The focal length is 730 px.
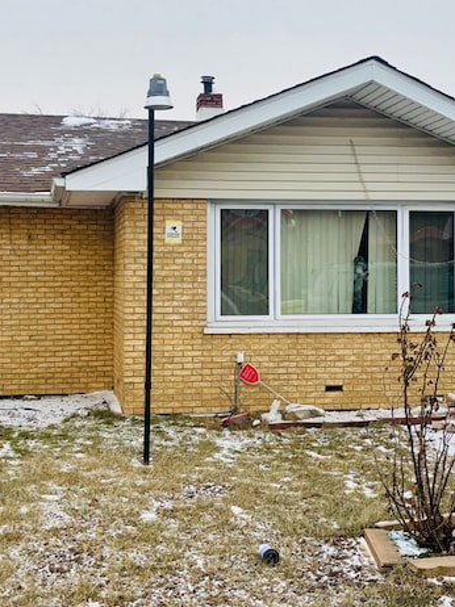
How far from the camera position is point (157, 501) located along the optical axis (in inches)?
220

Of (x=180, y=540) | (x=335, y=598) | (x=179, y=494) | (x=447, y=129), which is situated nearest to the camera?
(x=335, y=598)

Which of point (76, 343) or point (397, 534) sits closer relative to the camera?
point (397, 534)

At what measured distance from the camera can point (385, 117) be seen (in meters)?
8.93

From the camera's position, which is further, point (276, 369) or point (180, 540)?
point (276, 369)

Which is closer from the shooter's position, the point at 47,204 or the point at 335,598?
the point at 335,598

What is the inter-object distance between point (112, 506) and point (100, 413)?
3.55 meters

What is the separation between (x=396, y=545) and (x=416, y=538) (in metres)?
0.14

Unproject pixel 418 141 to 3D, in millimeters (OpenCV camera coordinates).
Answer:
(2350, -2005, 8980)

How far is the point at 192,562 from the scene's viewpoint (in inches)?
176

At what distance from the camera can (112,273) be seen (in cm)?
1009

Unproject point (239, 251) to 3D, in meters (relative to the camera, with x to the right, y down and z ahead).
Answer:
(0.15, -0.64, 8.87)

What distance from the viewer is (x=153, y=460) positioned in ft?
22.1

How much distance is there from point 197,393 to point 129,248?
6.24 ft

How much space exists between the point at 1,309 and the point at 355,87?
17.8 ft

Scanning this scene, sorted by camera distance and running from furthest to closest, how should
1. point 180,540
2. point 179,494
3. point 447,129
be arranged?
point 447,129 > point 179,494 > point 180,540

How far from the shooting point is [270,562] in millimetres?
4488

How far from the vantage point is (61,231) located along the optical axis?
32.5ft

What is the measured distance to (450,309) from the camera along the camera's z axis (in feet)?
30.6

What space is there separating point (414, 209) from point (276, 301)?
2.09 meters

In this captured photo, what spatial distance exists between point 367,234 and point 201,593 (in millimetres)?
5963

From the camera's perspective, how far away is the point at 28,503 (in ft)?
17.9

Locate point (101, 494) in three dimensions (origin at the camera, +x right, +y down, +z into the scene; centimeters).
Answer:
(-98, 148, 571)
